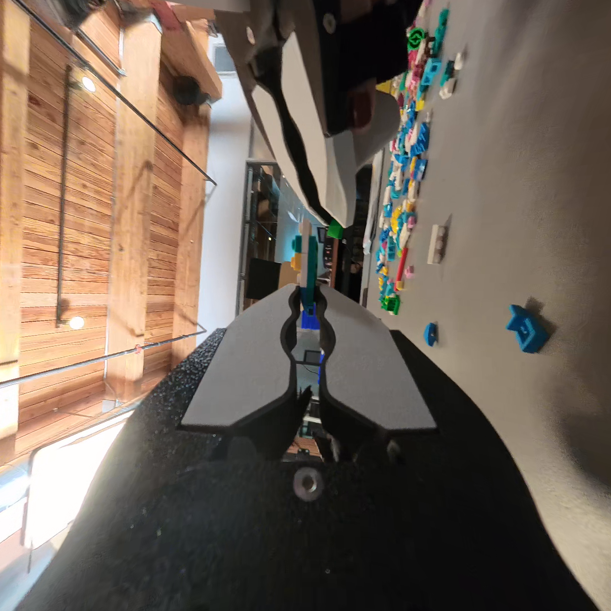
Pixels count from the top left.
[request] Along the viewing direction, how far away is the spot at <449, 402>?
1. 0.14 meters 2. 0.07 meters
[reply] 2
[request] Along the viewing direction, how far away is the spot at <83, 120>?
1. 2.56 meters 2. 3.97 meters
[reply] 1
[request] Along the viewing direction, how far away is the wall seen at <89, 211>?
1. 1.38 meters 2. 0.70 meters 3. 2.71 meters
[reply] 3
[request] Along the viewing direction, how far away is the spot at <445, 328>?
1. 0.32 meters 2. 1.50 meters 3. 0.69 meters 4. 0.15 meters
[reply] 4
